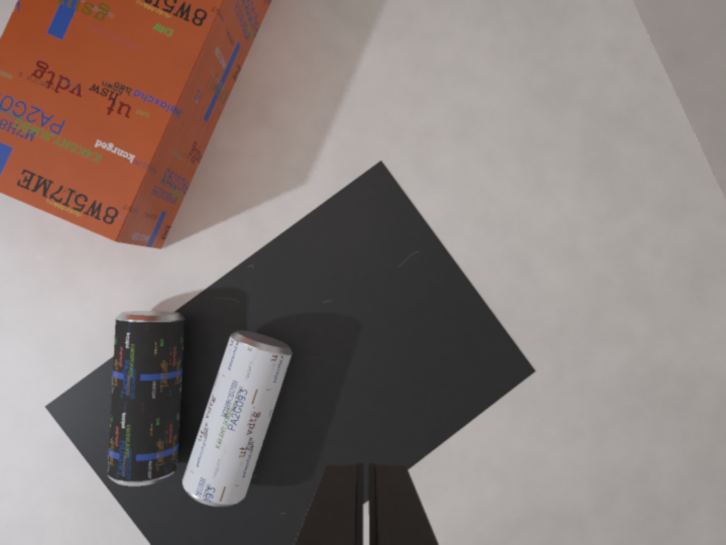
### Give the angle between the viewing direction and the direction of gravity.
approximately 3°

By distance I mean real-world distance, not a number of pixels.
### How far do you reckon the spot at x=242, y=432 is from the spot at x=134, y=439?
approximately 3.3 in

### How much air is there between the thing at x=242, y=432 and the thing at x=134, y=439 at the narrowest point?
approximately 0.3 in

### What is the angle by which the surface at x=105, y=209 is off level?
approximately 0°

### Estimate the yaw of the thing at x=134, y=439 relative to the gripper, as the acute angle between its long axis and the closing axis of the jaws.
approximately 87°

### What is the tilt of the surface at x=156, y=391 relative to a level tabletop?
approximately 35°

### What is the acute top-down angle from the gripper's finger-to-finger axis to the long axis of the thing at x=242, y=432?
approximately 72°

